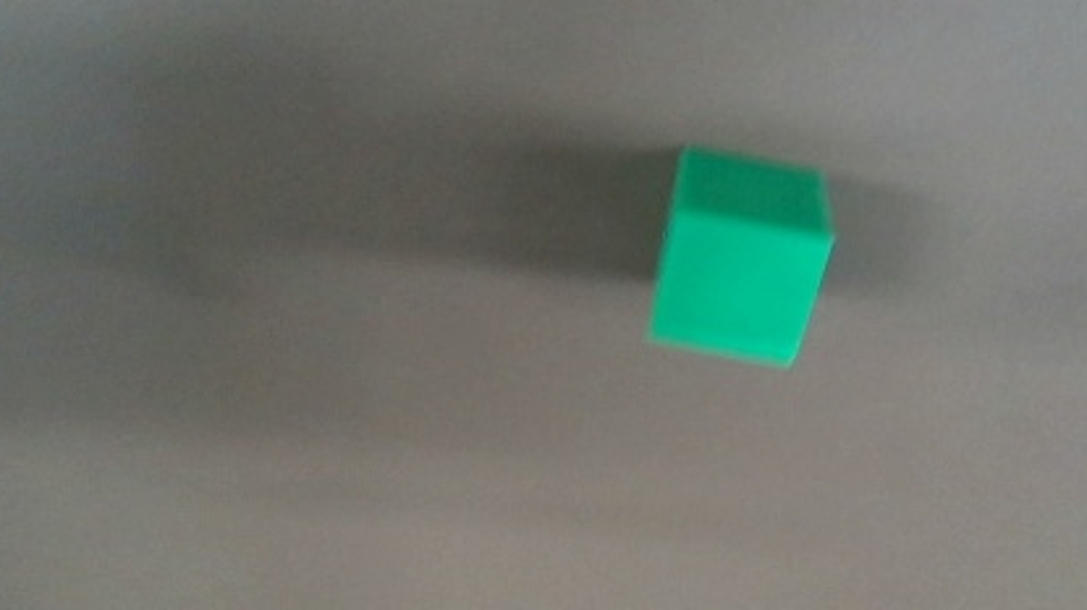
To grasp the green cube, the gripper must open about 3.6 centimetres.
